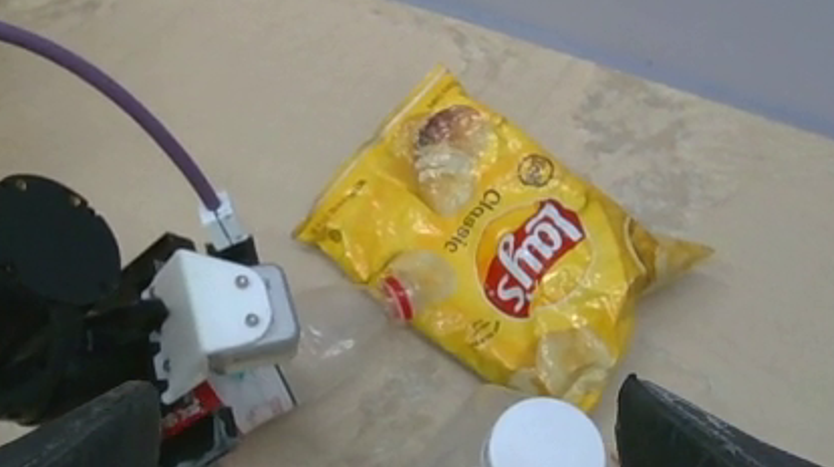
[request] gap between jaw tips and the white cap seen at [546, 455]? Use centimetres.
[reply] 12.6cm.
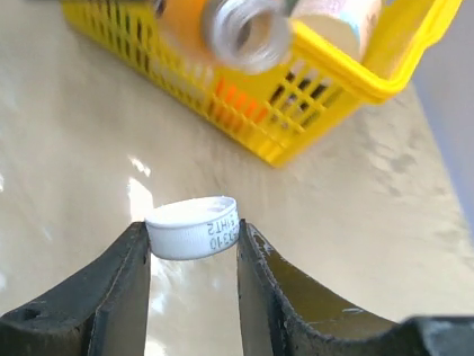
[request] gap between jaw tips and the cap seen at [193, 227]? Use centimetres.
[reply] 2.3cm.
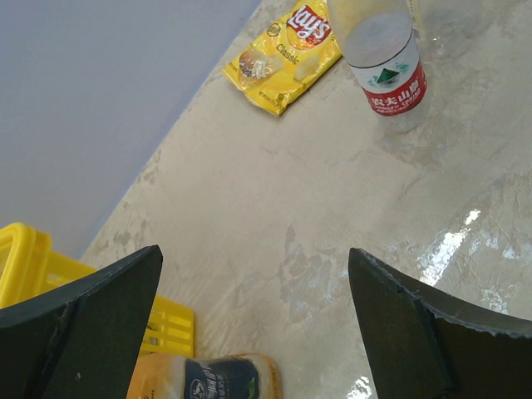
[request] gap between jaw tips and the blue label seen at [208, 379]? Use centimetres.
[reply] 16.1cm.
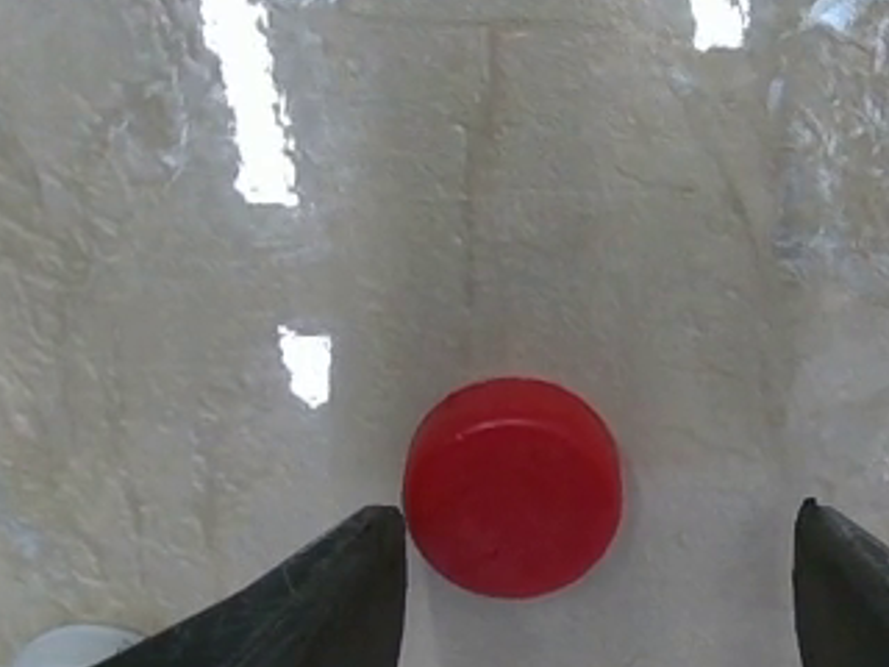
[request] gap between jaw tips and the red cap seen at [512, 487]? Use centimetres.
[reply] 1.4cm.
